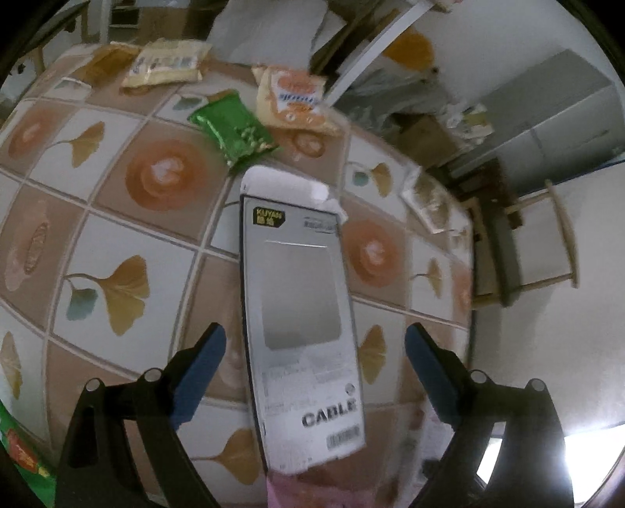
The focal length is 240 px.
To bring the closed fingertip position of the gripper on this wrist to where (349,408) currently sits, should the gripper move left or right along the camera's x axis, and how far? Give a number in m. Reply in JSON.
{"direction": "right", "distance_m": 0.025}

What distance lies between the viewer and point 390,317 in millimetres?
217

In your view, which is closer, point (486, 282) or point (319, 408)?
point (319, 408)

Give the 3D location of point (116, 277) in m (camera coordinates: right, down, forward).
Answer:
(-0.126, 0.009, 0.116)

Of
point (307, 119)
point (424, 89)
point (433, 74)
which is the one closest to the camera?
point (307, 119)

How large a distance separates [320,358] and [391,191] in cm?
21.1

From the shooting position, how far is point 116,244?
121 millimetres

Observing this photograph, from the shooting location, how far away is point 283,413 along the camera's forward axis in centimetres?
12.1

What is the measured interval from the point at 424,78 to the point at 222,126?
5.046 feet

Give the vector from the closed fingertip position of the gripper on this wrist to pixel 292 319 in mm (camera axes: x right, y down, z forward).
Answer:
(-11, -2, 9)

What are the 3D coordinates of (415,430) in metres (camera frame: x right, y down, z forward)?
(0.113, 0.184, 0.200)

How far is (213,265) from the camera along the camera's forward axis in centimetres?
15.2

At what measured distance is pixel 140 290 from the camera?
4.87 inches

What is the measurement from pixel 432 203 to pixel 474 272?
4.384 ft

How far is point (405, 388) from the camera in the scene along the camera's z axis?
20.6 centimetres

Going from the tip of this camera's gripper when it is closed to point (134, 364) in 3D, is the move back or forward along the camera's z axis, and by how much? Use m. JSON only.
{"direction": "back", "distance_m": 0.021}

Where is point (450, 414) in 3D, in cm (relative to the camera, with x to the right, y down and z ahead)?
(4.7, 5.2, 6.0)

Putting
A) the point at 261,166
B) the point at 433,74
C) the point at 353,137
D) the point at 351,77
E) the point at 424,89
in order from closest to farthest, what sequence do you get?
the point at 261,166, the point at 353,137, the point at 351,77, the point at 424,89, the point at 433,74

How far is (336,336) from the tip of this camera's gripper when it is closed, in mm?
31

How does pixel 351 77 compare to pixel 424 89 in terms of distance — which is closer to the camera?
pixel 351 77

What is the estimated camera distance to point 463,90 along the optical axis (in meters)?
1.185

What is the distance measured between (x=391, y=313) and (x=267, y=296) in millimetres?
134

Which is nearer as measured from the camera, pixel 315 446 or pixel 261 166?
pixel 315 446

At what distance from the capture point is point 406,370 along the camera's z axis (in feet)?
0.695

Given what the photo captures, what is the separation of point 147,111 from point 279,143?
0.440 ft

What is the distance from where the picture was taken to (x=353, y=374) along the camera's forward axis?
6.00 inches

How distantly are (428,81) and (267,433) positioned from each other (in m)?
1.722
